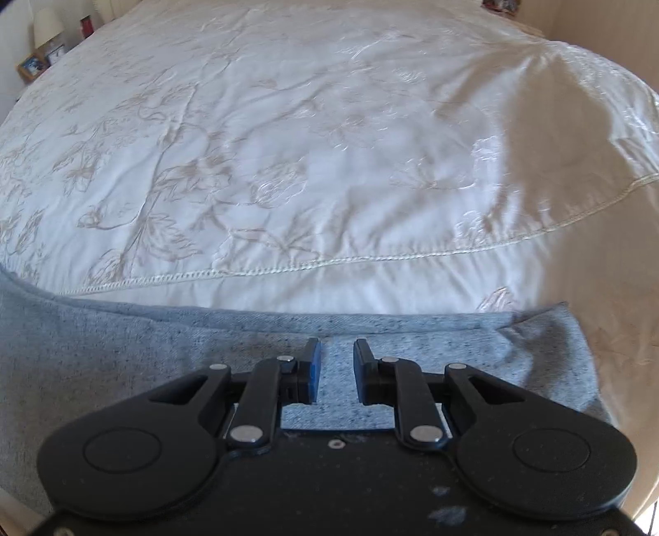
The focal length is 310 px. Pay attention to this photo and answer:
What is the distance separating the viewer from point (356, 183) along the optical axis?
0.778 feet

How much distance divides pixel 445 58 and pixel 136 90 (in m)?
0.49

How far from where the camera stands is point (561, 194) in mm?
236

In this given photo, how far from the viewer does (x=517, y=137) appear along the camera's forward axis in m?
0.28

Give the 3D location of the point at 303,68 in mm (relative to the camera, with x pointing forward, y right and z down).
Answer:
(346, -48, -274)

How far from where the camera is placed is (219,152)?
254 millimetres

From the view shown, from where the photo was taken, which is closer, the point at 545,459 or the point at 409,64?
the point at 545,459

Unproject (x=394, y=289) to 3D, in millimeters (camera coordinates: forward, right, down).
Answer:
(191, 35, 11)

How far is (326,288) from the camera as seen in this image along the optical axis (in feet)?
0.62

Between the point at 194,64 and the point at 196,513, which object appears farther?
the point at 194,64

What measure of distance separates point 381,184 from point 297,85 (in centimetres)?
19.7

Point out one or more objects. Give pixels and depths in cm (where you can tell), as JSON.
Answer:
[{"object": "lamp", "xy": [46, 26]}, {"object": "pants", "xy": [136, 363], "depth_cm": 15.1}, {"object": "white bedspread", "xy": [288, 144], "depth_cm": 26.3}]

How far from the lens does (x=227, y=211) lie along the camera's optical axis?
0.22 m

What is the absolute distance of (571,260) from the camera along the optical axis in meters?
0.20

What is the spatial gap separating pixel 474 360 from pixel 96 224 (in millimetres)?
316

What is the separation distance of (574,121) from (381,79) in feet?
0.82

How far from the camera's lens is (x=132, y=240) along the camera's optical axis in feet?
0.67

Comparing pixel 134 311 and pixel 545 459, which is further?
pixel 134 311
